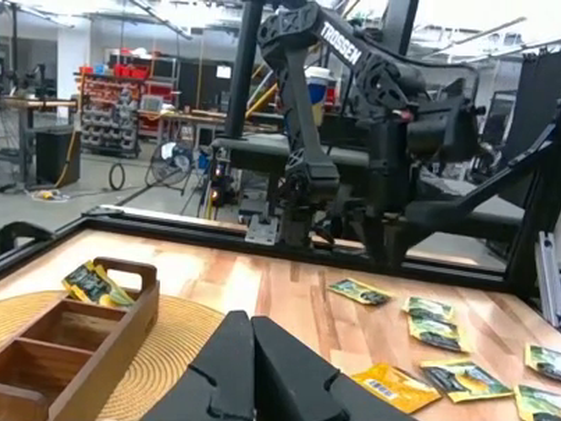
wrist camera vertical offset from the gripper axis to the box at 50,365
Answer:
Down by 150 millimetres.
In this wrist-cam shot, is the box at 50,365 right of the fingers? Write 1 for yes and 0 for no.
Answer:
0
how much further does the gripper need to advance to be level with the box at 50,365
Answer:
Approximately 209 millimetres.
